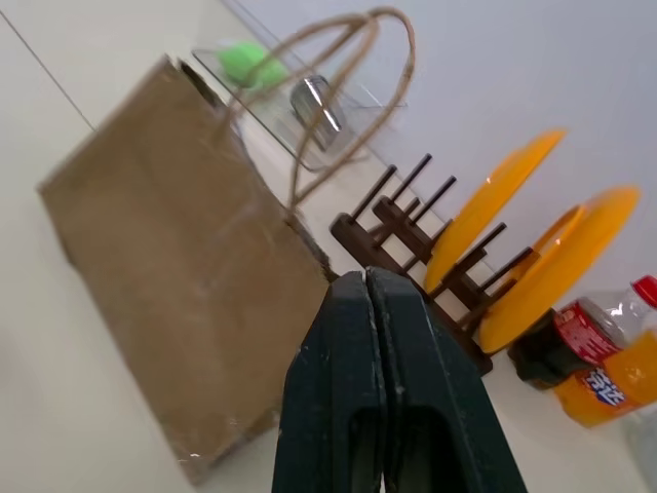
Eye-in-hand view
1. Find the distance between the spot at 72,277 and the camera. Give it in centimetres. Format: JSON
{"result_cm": 24.3}
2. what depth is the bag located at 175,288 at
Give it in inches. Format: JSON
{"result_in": 8.6}
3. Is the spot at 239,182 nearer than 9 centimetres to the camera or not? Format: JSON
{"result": false}
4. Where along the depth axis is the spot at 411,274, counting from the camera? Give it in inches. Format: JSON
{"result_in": 17.0}
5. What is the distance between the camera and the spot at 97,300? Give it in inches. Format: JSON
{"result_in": 9.4}
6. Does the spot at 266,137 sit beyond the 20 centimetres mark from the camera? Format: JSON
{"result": true}
